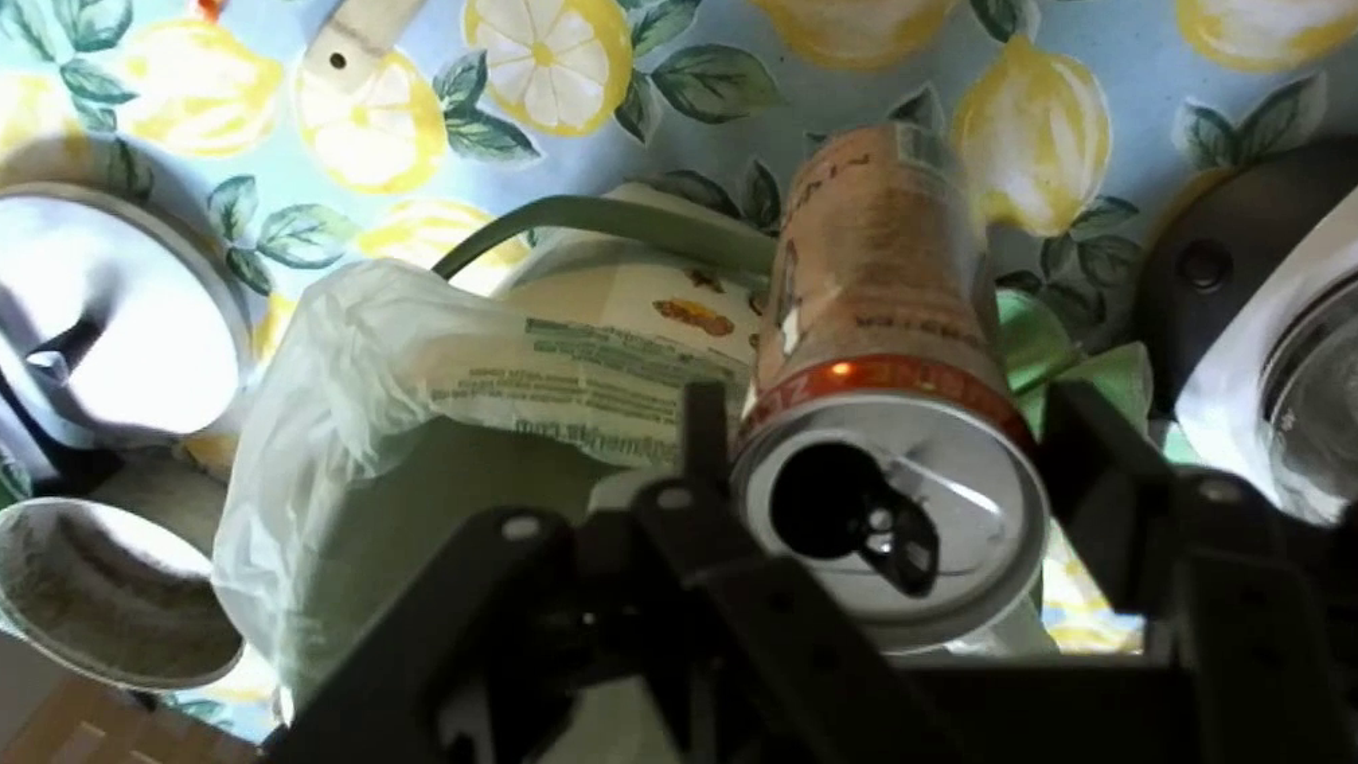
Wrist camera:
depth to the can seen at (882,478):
0.161 m.
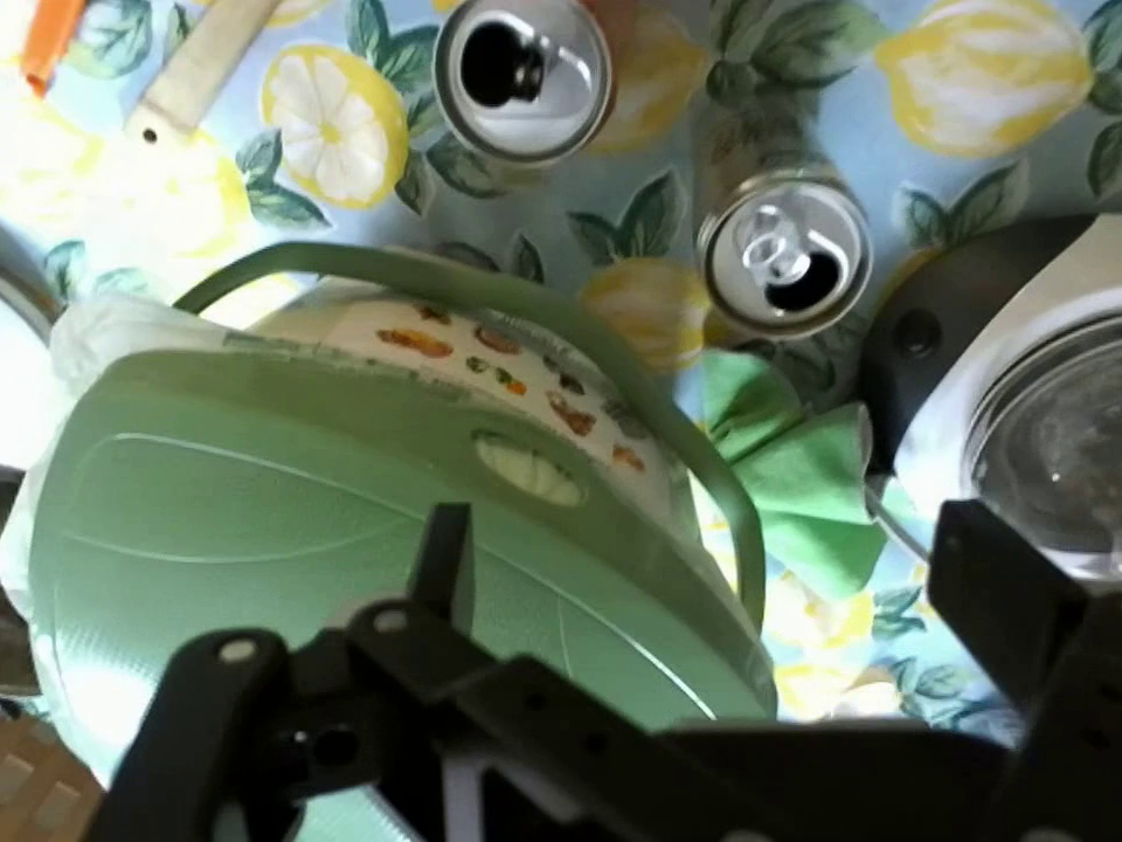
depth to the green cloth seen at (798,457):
0.440 m.
